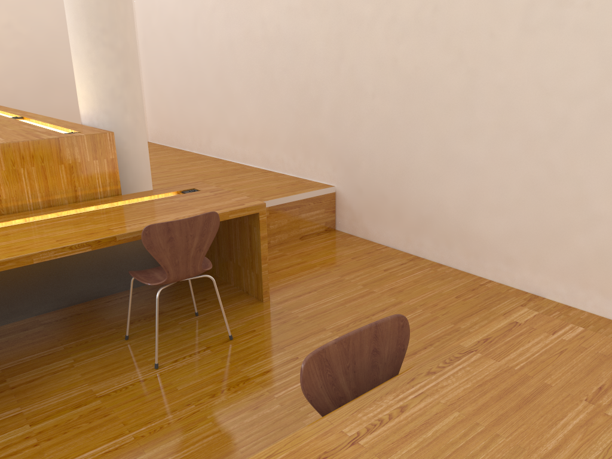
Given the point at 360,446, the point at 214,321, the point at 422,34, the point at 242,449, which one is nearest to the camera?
the point at 360,446

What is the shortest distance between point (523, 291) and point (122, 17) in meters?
3.07

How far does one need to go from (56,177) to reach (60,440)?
5.04 ft

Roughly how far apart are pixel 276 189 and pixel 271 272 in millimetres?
952

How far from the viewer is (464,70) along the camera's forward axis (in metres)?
3.25

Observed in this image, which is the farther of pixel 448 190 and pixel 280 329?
pixel 448 190

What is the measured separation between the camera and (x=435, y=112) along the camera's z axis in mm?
3474

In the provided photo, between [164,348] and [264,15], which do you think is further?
[264,15]

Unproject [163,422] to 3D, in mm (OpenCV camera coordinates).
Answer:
(-568, 769, 2114)

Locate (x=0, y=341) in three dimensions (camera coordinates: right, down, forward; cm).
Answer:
(-159, 58, 276)

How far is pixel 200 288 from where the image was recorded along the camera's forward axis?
3353 mm

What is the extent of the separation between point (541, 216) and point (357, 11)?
6.35ft

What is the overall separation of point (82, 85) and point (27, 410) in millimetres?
2166

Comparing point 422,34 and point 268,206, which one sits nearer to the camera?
point 422,34

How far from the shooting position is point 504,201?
3.22m

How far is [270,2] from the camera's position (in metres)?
4.54

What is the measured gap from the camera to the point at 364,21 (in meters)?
3.78

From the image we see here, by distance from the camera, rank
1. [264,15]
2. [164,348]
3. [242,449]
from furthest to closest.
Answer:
1. [264,15]
2. [164,348]
3. [242,449]

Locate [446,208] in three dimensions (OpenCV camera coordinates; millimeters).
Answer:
(944, -139, 3570)

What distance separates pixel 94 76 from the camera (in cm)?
345

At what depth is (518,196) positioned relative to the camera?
124 inches

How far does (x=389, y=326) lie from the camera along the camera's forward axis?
4.72 ft

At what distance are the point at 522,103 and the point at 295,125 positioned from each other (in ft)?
6.87
